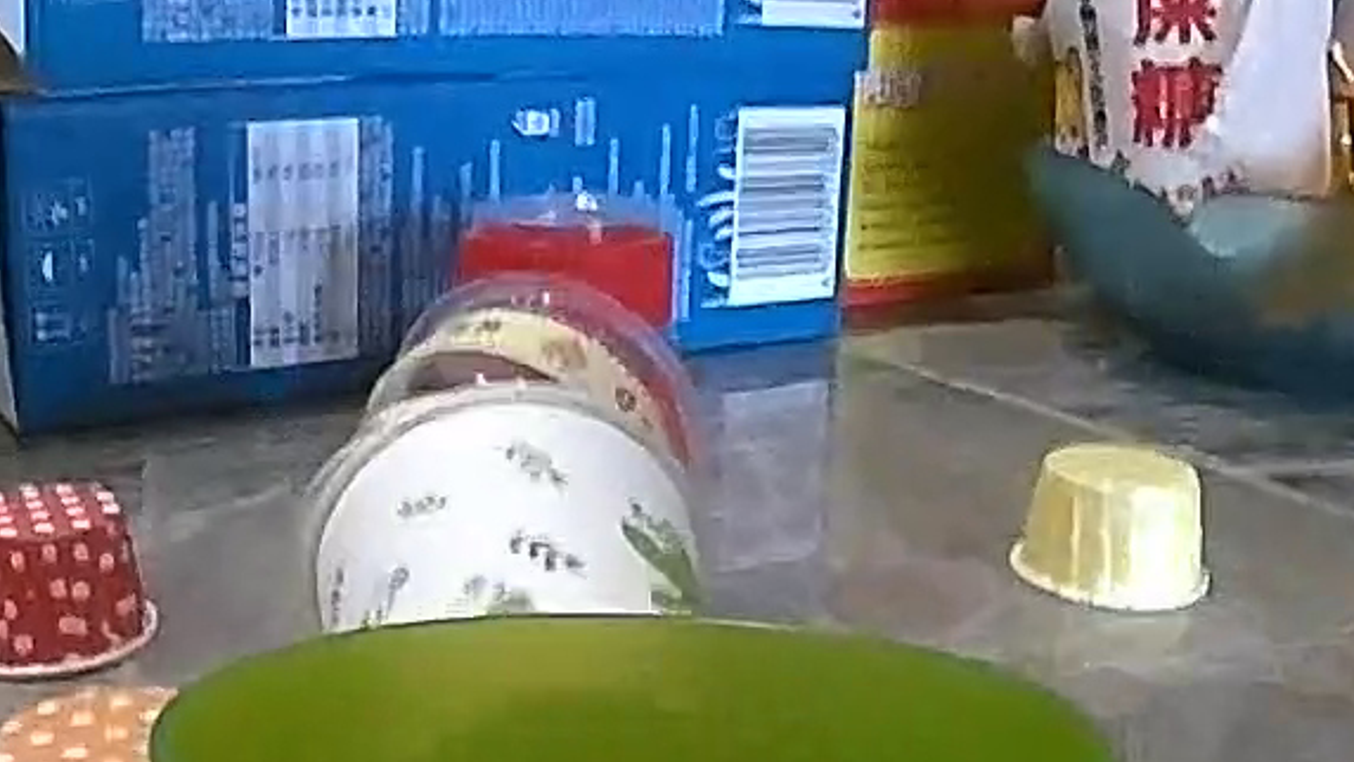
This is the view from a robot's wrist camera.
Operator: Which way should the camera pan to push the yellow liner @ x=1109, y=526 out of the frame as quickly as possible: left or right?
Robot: left
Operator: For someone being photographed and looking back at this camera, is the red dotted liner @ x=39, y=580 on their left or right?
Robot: right
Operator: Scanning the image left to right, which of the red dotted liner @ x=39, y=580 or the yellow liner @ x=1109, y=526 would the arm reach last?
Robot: the yellow liner
